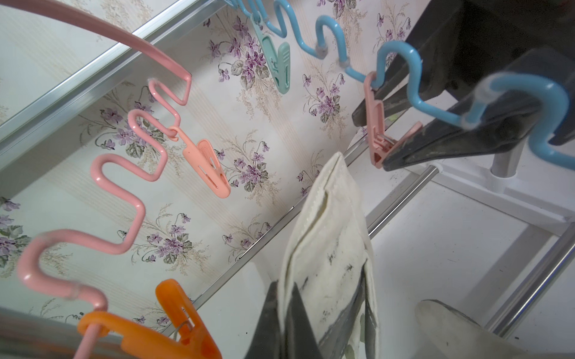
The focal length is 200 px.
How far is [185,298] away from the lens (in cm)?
11.9

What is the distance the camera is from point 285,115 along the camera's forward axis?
0.431 m

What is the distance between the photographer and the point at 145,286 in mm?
391

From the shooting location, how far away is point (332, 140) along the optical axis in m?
0.516

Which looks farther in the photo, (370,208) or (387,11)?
(387,11)

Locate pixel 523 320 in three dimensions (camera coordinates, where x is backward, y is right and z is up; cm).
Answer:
(-22.1, 25.1, -14.0)

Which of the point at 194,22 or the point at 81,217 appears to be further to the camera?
the point at 81,217

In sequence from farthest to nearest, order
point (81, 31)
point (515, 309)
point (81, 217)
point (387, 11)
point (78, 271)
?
point (387, 11) > point (78, 271) > point (81, 217) > point (81, 31) > point (515, 309)

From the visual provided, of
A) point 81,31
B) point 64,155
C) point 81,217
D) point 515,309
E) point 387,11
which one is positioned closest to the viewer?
point 515,309

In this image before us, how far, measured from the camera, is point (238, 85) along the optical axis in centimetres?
36.5

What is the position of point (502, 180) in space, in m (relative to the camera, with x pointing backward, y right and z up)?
(-0.273, 0.285, -0.001)

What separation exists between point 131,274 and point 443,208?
555 mm

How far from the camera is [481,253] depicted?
0.276 m

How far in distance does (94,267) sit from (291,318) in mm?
430

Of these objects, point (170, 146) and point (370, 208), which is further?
point (370, 208)

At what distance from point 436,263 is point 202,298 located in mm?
441

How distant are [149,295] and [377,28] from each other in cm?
72.2

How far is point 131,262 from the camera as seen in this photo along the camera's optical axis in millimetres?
365

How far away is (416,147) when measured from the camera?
0.123m

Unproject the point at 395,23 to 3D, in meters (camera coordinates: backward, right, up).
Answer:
(-0.476, 0.255, 0.346)

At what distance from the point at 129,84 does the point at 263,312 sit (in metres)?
0.347

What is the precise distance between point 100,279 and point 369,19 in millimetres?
710

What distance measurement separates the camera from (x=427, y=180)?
1.205ft
